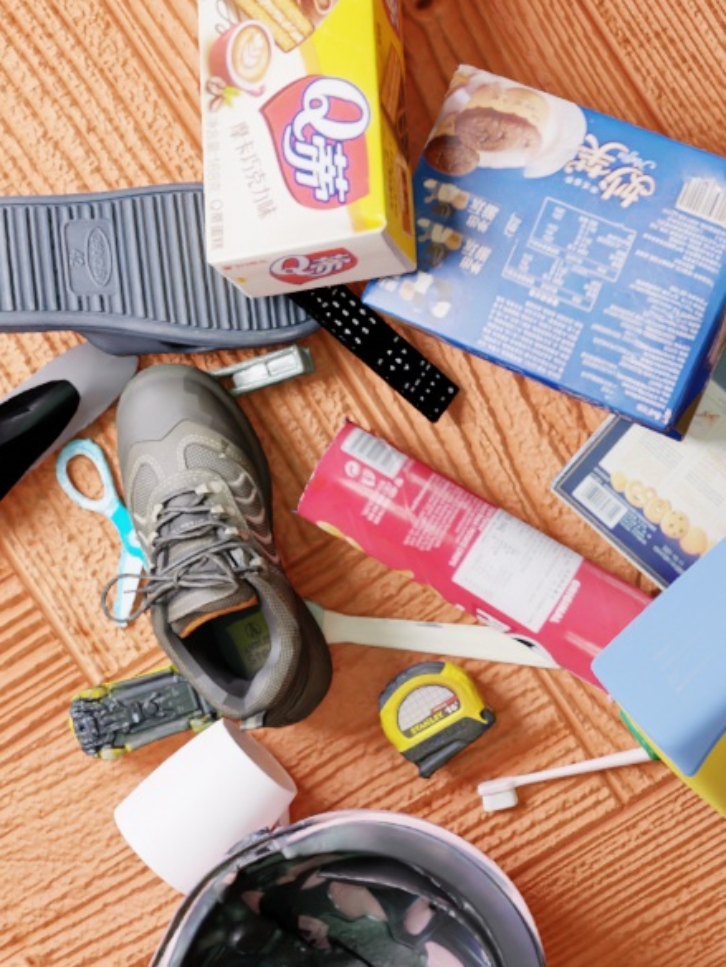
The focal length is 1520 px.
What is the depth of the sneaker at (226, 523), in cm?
89.8
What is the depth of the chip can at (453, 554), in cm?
94.1
